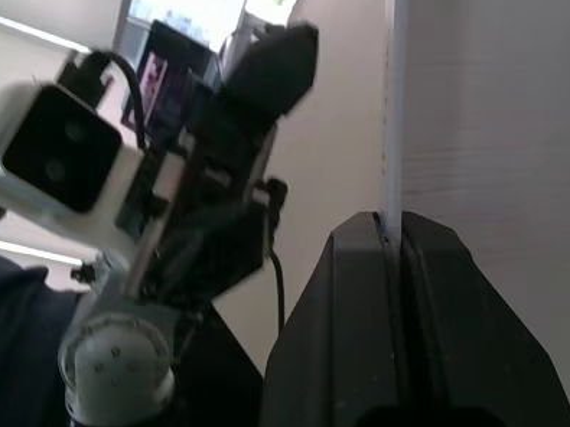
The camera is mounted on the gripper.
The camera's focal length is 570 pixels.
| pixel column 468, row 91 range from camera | 0.119 m |
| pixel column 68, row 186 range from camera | 0.217 m |
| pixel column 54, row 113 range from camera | 0.219 m |
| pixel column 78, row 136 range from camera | 0.222 m |
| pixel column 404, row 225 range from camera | 0.084 m |
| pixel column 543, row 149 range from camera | 0.120 m |
